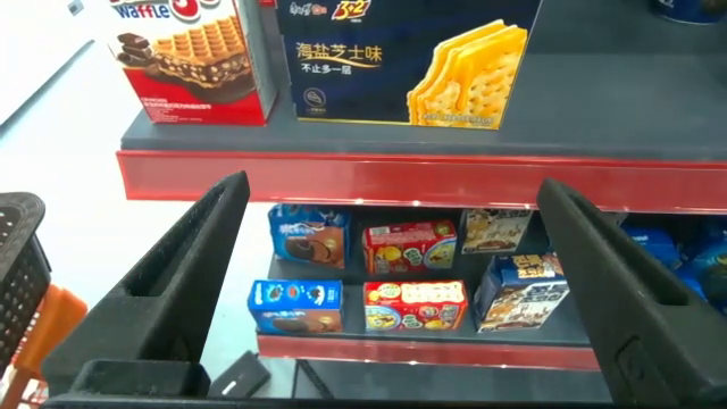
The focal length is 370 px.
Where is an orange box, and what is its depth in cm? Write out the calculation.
Location: (407, 245)
Opposite edges: (364, 251), (456, 243)
Apparent span = sqrt((456 - 364)^2 + (251 - 243)^2) = 92 px
True span ≈ 14.2 cm
Distance from the camera = focal length * true span / apparent span = 370 * 14.2 / 92 = 57.1 cm
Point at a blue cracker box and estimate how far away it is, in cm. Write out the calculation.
Location: (293, 306)
Opposite edges: (249, 307), (341, 307)
Apparent span = 341 - 249 = 92 px
True span ≈ 12.8 cm
Distance from the camera = focal length * true span / apparent span = 370 * 12.8 / 92 = 51.5 cm
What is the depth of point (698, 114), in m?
0.302
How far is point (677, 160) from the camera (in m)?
0.277
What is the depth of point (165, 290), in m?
0.080
